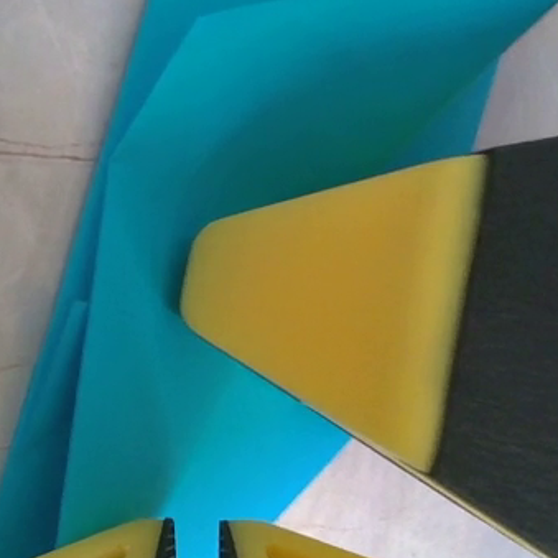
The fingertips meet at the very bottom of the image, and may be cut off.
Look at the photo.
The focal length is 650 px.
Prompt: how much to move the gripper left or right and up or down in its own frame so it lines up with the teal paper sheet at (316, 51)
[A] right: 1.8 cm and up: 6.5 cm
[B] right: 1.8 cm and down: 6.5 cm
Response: A

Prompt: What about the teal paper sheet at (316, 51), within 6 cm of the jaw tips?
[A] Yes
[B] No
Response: B

